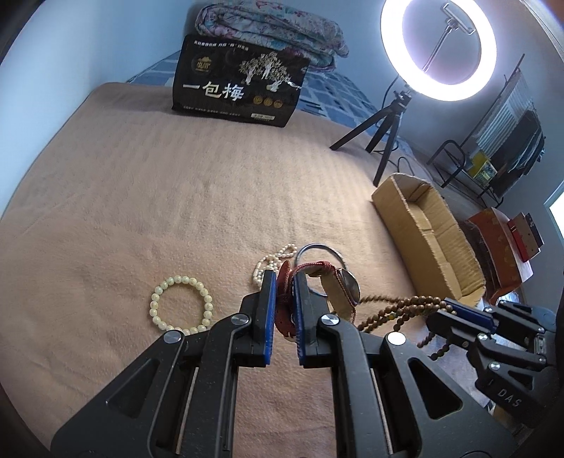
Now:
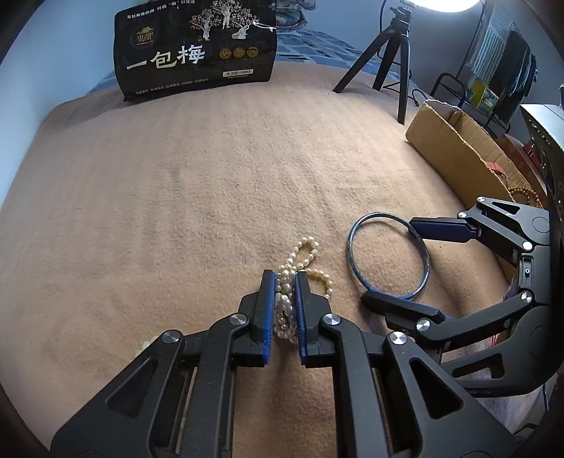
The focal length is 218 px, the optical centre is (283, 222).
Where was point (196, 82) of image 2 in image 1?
[230, 114]
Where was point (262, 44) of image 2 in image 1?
[287, 100]
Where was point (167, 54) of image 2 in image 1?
[216, 86]
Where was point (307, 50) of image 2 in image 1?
[325, 99]
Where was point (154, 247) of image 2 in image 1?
[187, 226]
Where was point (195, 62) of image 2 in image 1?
[234, 99]
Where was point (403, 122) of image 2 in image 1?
[376, 184]
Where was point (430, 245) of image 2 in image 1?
[357, 273]
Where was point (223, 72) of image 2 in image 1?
[252, 113]
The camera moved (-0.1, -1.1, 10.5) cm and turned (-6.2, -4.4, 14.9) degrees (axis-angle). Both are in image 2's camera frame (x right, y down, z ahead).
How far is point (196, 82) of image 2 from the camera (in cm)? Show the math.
Match in image 1: (230, 114)
Lens distortion: too large to triangulate
Depth by eye ~ 24.4 cm
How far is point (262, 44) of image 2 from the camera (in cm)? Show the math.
Match in image 1: (287, 100)
Lens distortion: too large to triangulate
Depth by eye ~ 23.6 cm
